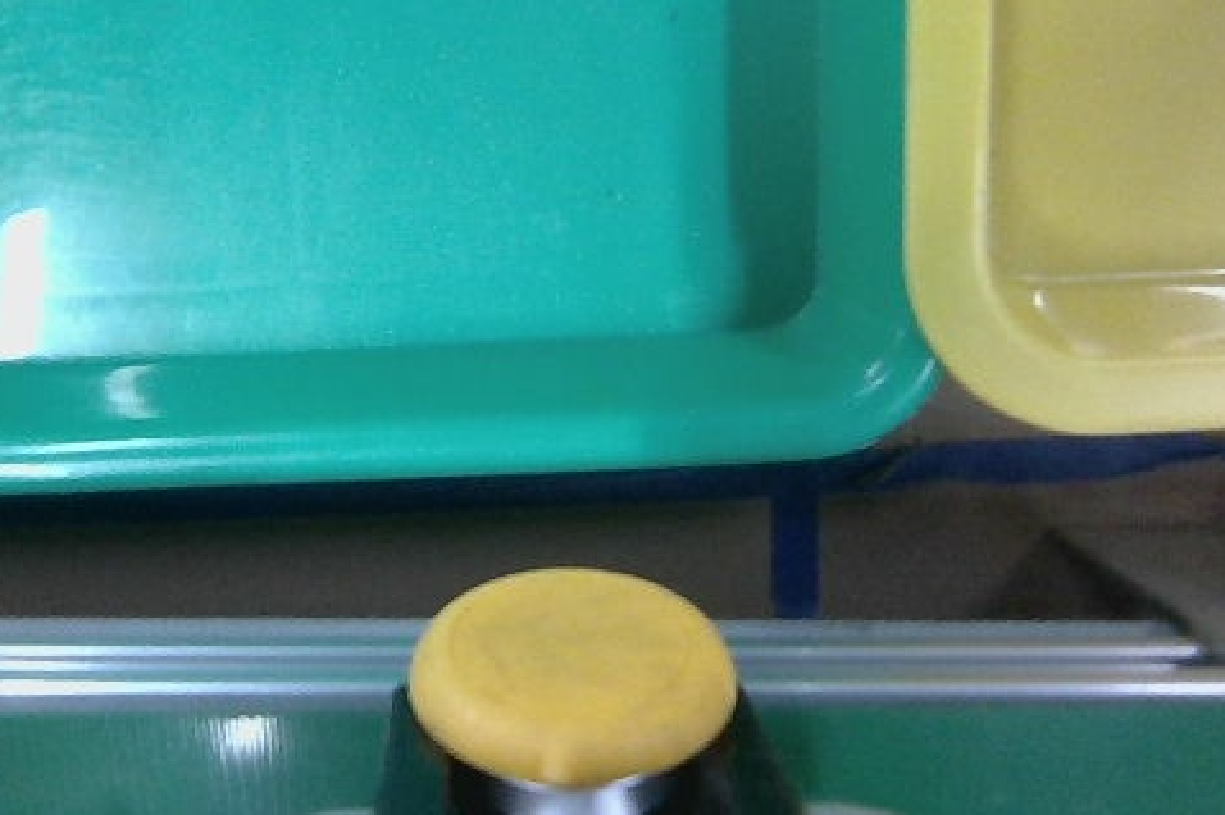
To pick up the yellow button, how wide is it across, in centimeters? ~3.8cm
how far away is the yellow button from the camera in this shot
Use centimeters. ~13.9cm
